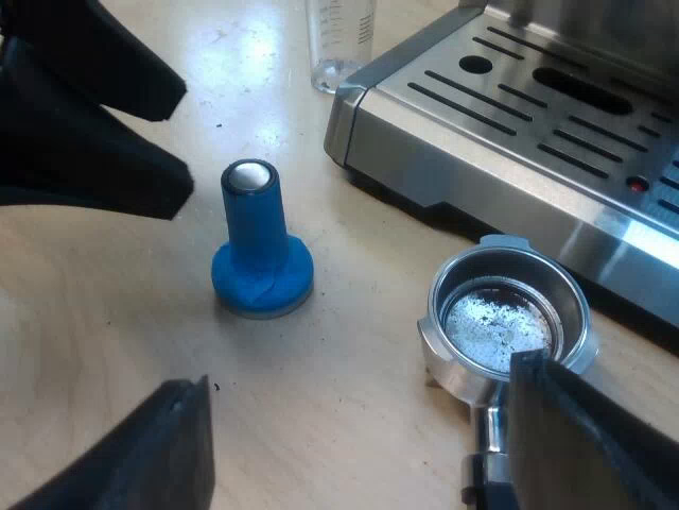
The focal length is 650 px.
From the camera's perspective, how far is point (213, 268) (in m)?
0.317

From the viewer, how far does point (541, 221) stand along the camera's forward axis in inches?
11.94

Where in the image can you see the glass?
(340, 44)

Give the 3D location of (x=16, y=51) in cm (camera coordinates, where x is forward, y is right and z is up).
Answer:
(18.4, -9.4, 6.1)

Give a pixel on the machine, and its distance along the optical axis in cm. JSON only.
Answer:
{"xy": [530, 128], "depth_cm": 32.6}

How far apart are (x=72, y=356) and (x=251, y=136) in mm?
177

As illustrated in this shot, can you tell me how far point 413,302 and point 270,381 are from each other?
3.23 inches

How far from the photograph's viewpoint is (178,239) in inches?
13.73

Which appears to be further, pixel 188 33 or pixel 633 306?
pixel 188 33

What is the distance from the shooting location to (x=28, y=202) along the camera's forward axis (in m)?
0.213

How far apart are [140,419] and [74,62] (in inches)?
8.47

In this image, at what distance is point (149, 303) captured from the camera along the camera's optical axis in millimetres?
320

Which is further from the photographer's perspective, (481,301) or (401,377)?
(401,377)

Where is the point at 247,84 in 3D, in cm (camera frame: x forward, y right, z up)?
(44.5, -6.9, 12.5)

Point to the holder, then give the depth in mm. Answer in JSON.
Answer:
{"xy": [509, 319], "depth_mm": 260}

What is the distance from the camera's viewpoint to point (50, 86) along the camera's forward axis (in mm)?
194

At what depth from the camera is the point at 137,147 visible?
221mm

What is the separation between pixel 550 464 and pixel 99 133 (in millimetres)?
169

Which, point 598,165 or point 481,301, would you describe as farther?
point 598,165

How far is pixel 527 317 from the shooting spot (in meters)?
0.260
